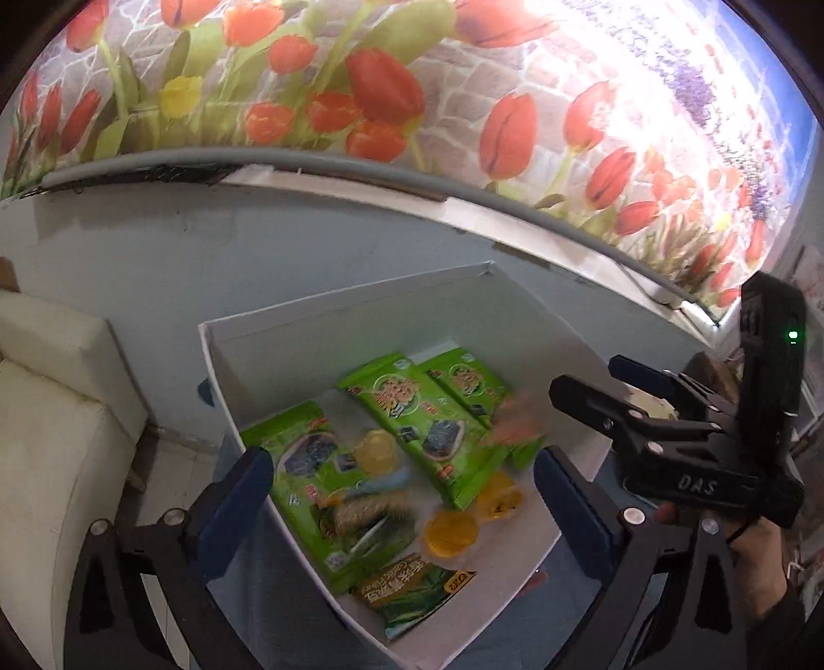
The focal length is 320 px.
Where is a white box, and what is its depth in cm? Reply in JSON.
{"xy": [270, 359], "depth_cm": 20.8}
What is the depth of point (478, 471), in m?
0.244
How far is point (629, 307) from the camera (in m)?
0.420
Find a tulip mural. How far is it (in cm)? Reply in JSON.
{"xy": [590, 112], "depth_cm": 21.5}
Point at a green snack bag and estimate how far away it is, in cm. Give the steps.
Position in the image: (436, 431)
Opposite edges: (366, 365), (484, 483)
Size in the image = √((484 − 366)² + (483 − 365)²) = 167 px
Physical size ≈ 14.7 cm
Distance from the camera = focal length × physical size / size in the image = 320 × 14.7 / 167 = 28.2 cm
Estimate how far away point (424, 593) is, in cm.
16.8
